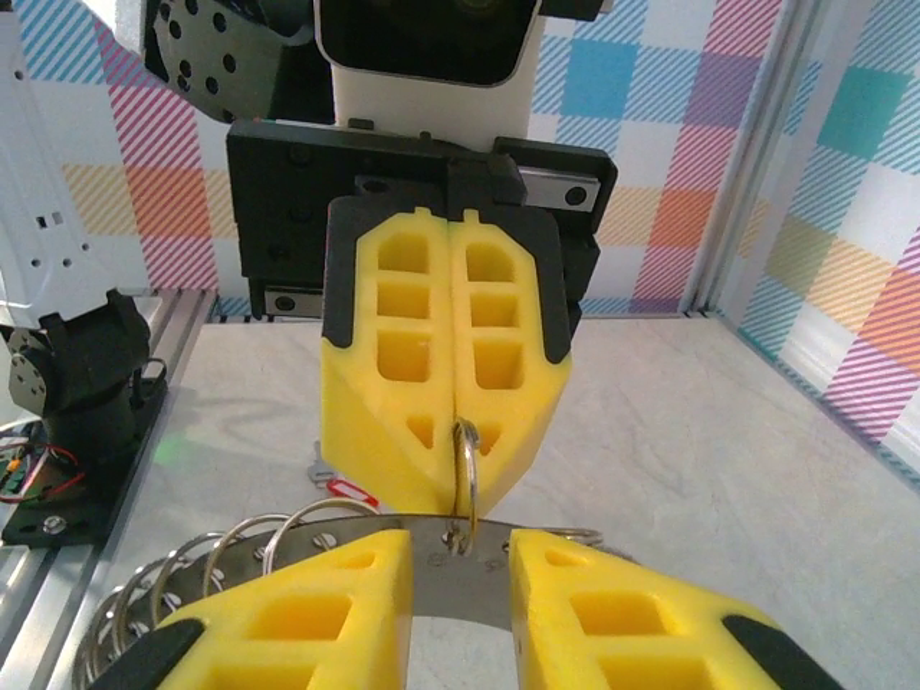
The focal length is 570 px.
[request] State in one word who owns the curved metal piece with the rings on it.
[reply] Unknown
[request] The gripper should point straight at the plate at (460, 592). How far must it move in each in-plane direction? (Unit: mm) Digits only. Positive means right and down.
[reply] 0, 15
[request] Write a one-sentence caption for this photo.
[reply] Yellow robot grippers meet over a curved metal piece lined with rings, in front of colourful checked walls.
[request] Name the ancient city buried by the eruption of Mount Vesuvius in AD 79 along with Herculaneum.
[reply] Pompeii
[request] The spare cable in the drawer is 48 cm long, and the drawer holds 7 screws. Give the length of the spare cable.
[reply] 48 cm
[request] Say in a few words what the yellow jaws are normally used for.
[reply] Gripping and holding objects
